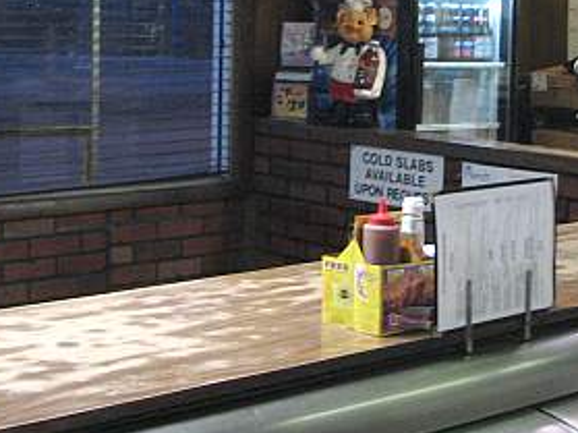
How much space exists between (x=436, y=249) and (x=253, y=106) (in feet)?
13.6

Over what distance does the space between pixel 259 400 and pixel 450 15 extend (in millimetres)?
4561

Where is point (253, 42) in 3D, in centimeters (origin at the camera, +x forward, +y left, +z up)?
(625, 15, 75)

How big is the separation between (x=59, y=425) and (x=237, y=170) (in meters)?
4.48

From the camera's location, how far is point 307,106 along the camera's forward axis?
605 cm

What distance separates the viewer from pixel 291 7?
6.36 metres

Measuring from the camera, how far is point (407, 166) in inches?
219

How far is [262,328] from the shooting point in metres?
2.31

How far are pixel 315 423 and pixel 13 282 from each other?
371 cm

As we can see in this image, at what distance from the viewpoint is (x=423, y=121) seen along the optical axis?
6.26m

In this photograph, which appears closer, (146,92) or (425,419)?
(425,419)

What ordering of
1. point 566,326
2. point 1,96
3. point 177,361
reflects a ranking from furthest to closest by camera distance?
point 1,96 → point 566,326 → point 177,361

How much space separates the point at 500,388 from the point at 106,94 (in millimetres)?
3862

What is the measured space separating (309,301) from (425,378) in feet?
1.24

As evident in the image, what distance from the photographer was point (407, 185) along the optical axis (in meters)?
5.57

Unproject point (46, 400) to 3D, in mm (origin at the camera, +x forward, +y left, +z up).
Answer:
(1885, 308, -235)

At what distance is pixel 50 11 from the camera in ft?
18.6

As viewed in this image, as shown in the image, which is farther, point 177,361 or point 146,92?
point 146,92

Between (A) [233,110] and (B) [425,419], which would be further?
(A) [233,110]

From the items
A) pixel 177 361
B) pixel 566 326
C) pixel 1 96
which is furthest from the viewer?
pixel 1 96

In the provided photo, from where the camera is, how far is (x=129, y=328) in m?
2.32

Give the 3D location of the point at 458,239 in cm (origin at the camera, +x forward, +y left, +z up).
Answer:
(221, -26, -4)

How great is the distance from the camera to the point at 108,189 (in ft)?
19.2
